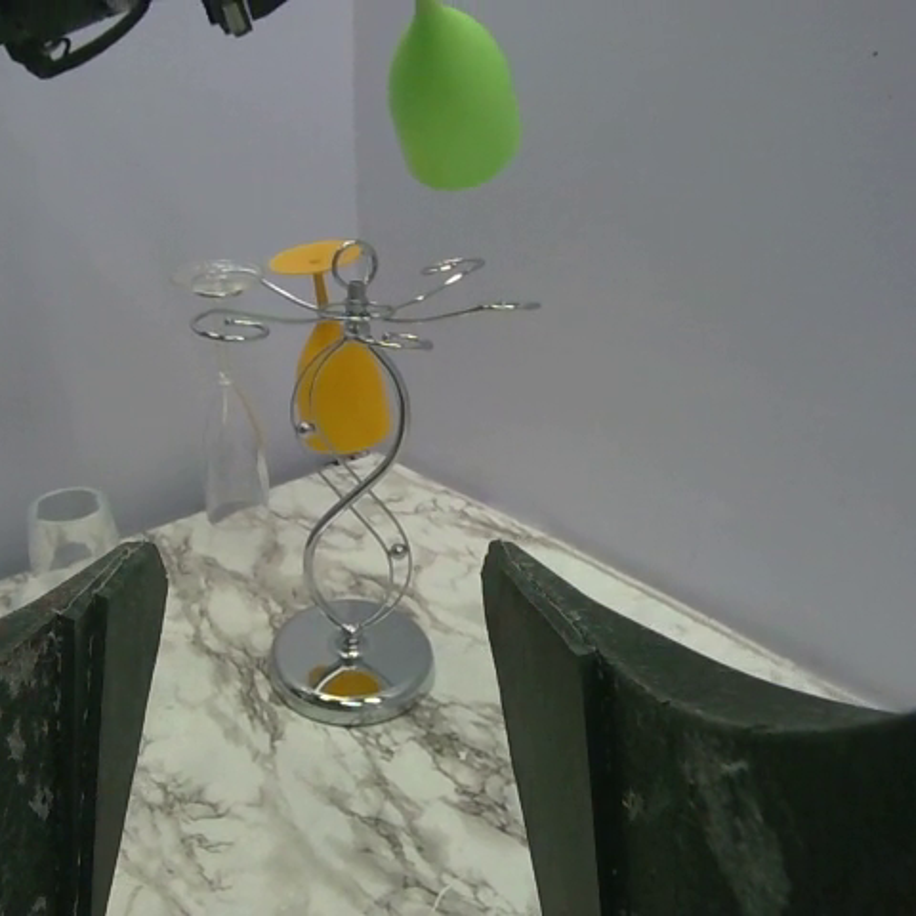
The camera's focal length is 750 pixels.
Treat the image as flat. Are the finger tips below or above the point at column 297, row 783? In the image, the finger tips are above the point at column 297, row 783.
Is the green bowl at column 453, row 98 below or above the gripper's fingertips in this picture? The green bowl at column 453, row 98 appears above the gripper's fingertips in the picture.
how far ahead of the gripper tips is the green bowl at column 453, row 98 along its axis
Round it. About 15in along the axis.
